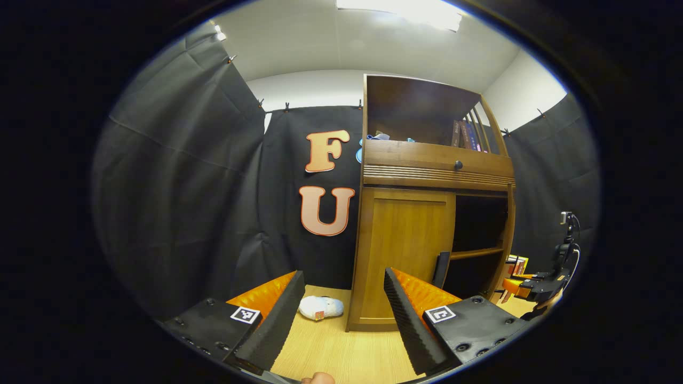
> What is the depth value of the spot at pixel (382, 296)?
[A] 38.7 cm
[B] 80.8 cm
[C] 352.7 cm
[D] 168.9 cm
A
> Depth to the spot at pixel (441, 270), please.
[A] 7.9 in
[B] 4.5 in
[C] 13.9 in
C
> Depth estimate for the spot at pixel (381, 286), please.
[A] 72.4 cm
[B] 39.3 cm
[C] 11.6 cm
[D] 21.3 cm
B
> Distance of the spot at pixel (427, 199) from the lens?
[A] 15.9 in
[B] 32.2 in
A
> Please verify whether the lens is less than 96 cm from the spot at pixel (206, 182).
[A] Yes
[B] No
A
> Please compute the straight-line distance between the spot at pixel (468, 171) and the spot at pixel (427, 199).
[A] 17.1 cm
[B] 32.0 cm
A
